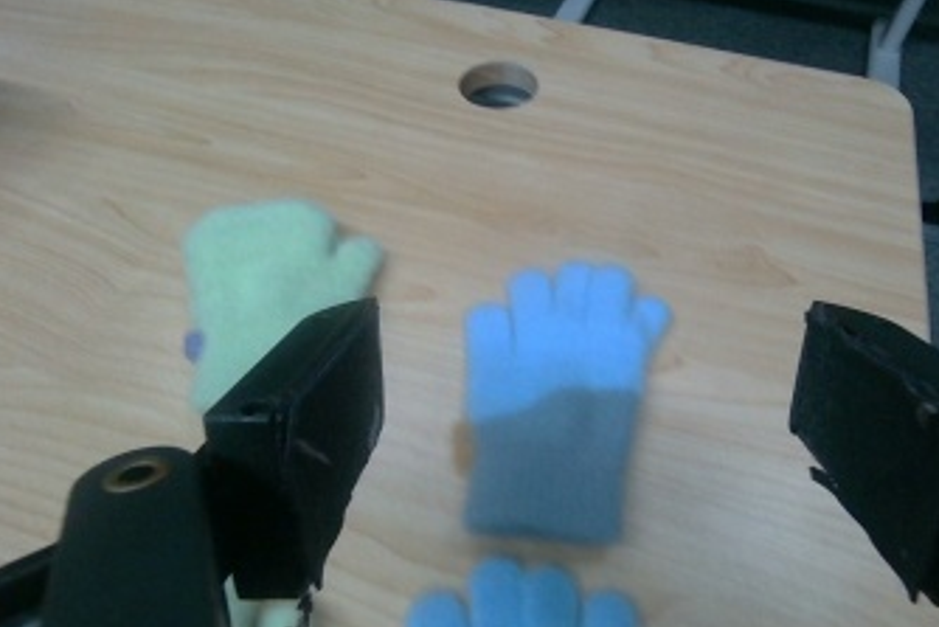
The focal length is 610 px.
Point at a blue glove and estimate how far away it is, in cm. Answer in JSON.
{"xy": [529, 614], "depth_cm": 20.2}
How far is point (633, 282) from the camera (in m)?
0.292
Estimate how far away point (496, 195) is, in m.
0.328
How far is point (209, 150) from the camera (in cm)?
34.6
